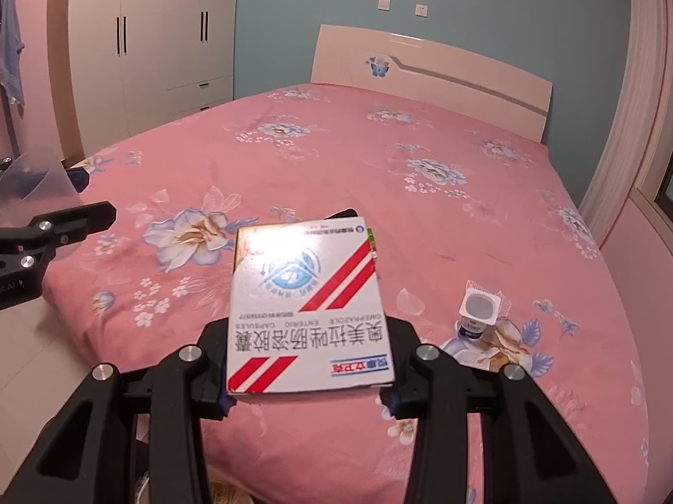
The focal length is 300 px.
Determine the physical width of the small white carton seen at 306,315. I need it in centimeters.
Approx. 4.0 centimeters.
